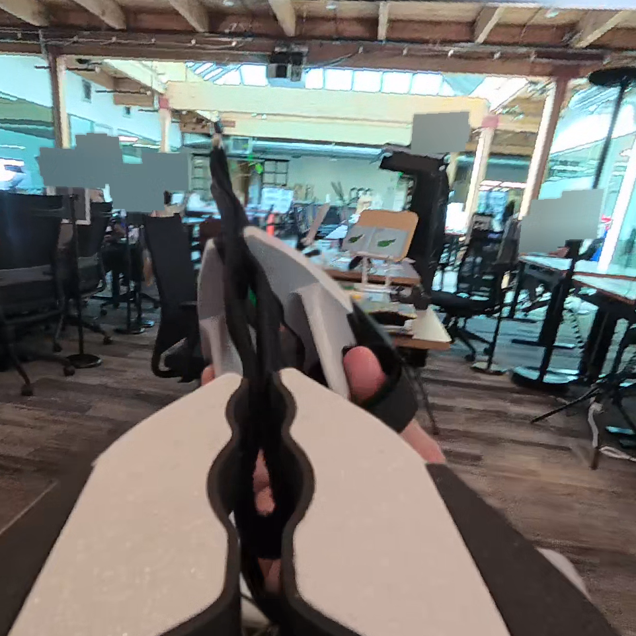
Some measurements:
How far do you reckon point <176, 356> is from point <447, 523> (m)? Reply in plain English.
Roughly 2.23 metres in a straight line.
Identify the one closer to the camera: point <447, 523> or point <130, 330>. Reply in plain English.
It's point <447, 523>.
closer one? point <531, 357> / point <176, 356>
Reply in plain English.
point <176, 356>
Check whether the distance from the camera to point <235, 282> exceeds 0.4 metres. True or false?
false
